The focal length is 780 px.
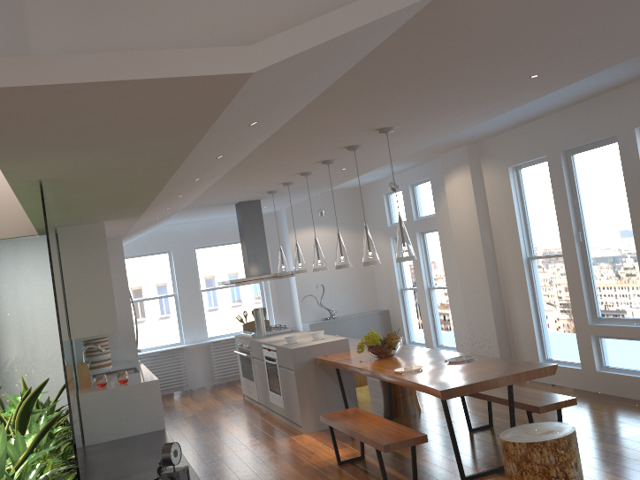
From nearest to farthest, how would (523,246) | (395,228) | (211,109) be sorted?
(211,109), (523,246), (395,228)

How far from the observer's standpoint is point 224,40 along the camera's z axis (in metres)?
2.67

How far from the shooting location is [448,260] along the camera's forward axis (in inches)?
394

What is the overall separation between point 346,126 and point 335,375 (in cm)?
321

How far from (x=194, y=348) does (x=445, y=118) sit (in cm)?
762

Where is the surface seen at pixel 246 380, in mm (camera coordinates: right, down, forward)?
(-931, 1782, 10107)

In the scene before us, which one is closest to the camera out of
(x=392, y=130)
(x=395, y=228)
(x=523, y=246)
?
(x=392, y=130)

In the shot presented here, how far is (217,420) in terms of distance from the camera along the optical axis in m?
9.22

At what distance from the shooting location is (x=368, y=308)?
12569 millimetres

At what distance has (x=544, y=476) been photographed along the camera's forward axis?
179 inches

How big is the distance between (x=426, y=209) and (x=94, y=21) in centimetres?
837

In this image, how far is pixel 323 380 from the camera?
307 inches

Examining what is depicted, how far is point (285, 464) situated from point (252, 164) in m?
2.53

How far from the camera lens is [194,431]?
28.7 feet

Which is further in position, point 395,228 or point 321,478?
point 395,228

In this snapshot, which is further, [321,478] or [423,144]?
[423,144]

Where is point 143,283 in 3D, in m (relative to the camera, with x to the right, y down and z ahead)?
(-2.70, 0.66, 12.26)

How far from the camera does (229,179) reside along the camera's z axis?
24.6 ft

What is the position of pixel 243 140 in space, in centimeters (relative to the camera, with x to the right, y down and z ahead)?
(-45, -60, 470)

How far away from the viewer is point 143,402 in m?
7.07

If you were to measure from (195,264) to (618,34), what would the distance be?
934cm

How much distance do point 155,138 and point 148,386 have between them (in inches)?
161

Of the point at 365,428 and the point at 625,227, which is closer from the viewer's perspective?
the point at 365,428
